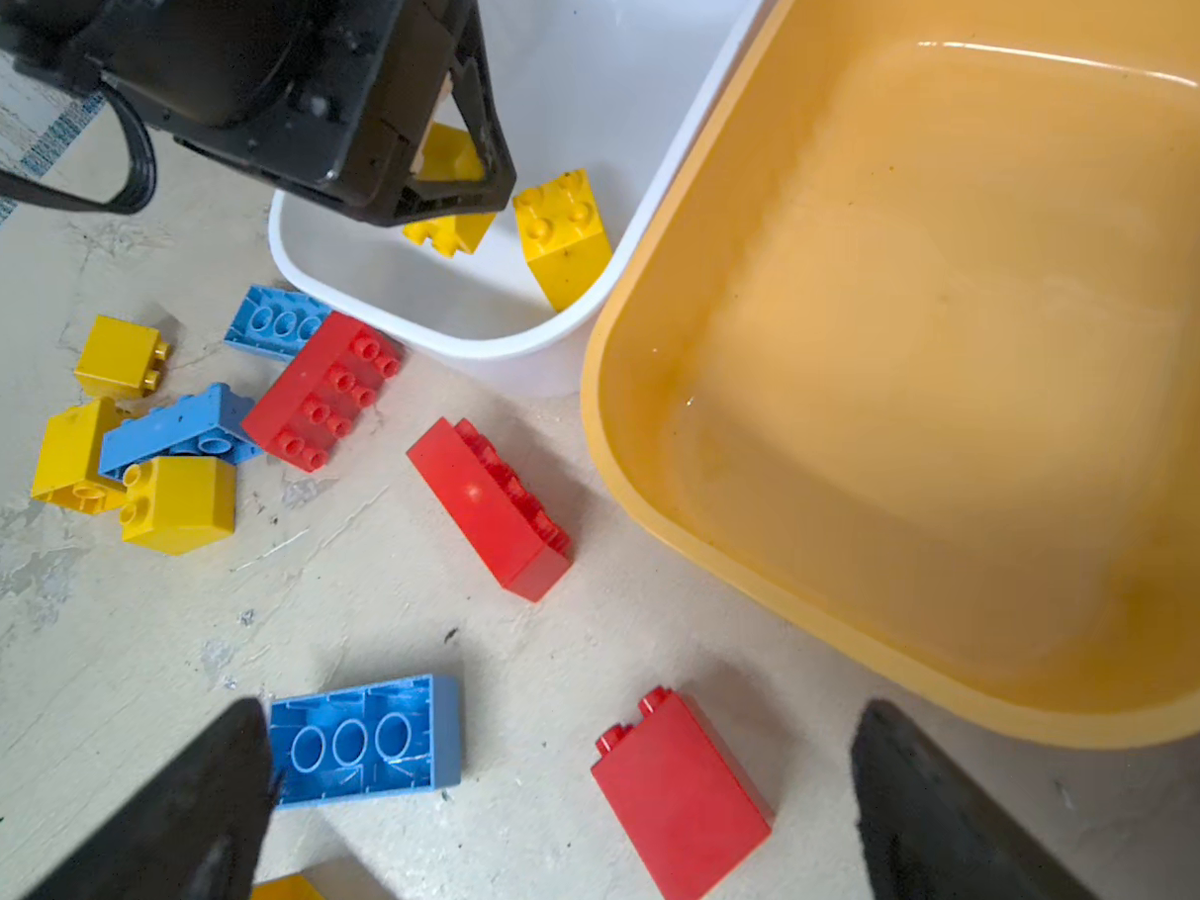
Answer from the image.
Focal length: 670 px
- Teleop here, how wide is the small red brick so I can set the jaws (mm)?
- 35 millimeters
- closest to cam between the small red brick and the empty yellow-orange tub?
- the small red brick
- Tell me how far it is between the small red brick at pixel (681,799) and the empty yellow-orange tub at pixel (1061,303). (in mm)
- 194 millimeters
